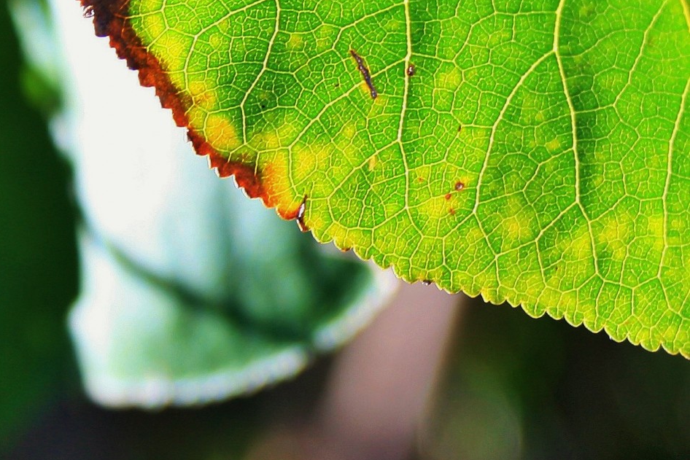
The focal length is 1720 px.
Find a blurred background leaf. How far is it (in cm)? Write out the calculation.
Pixel: (179, 243)
Opposite edges: (15, 4), (276, 381)
Size in the image = √((276 - 15)² + (381 - 4)²) = 459 px
Physical size ≈ 4.0 cm
Depth = focal length × physical size / size in the image = 1720 × 4.0 / 459 = 15.0 cm
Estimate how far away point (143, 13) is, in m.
0.103
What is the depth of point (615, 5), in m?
0.106
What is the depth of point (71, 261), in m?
0.157
